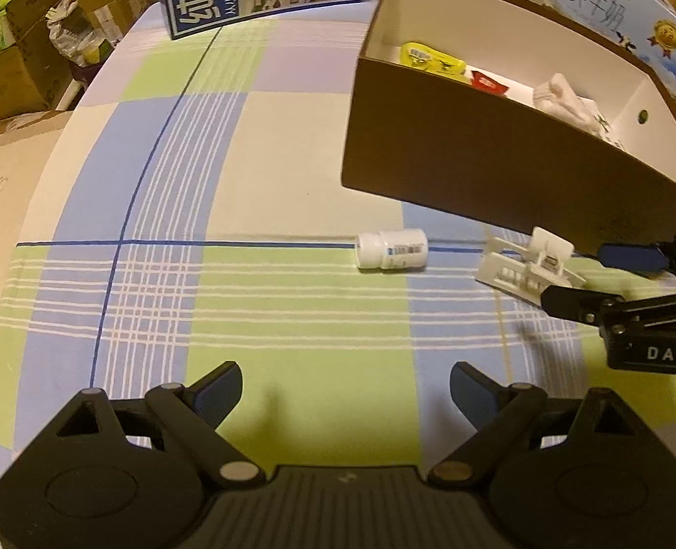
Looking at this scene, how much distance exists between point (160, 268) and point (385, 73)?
7.79 inches

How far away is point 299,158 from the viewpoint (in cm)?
29.2

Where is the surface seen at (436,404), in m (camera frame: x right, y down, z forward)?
(0.063, 0.083, 0.219)

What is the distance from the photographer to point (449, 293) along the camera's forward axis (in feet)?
0.834

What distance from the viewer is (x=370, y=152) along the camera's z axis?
0.794 ft

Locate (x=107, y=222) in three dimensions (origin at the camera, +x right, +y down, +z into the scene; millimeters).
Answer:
(-188, -43, 253)

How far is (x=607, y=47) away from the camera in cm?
28.0

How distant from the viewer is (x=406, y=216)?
0.277 m

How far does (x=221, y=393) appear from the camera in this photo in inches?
4.63

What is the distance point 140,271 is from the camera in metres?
0.240

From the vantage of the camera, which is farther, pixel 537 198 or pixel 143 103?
pixel 143 103

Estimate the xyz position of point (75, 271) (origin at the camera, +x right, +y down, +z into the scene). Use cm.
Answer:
(-20.6, -0.3, 23.4)

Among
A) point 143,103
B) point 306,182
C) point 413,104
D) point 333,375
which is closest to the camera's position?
point 413,104

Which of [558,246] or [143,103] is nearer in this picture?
[558,246]

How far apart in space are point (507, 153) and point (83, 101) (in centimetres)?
43.3

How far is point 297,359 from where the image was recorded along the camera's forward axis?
0.226 metres

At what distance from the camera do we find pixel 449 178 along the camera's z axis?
246 millimetres

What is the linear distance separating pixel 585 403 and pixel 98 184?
0.356 meters

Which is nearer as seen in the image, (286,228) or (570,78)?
(286,228)

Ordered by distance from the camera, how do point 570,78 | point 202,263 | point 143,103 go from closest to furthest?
point 202,263
point 143,103
point 570,78

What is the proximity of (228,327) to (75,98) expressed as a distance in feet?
3.561

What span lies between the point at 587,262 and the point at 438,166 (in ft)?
0.577
